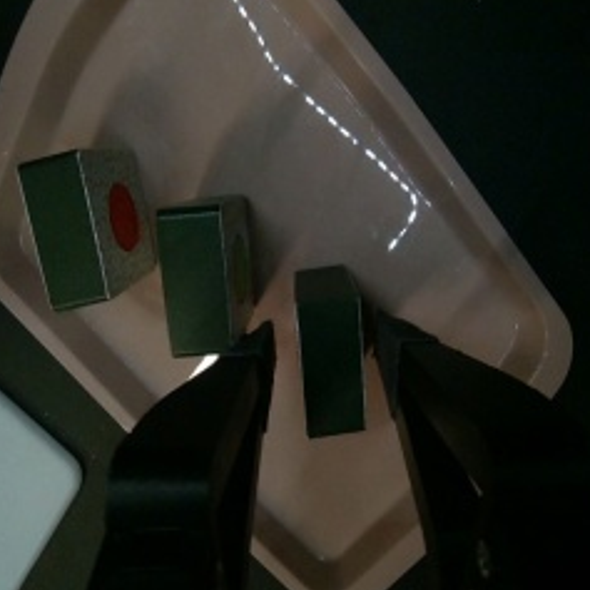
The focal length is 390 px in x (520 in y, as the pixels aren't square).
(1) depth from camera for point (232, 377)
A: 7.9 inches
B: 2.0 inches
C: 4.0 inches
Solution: C
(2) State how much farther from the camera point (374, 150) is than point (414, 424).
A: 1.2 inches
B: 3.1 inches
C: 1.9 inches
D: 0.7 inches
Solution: A
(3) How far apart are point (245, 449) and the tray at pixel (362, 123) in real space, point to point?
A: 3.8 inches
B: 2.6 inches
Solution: A
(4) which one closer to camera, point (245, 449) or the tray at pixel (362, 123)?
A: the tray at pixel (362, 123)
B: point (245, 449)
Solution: B
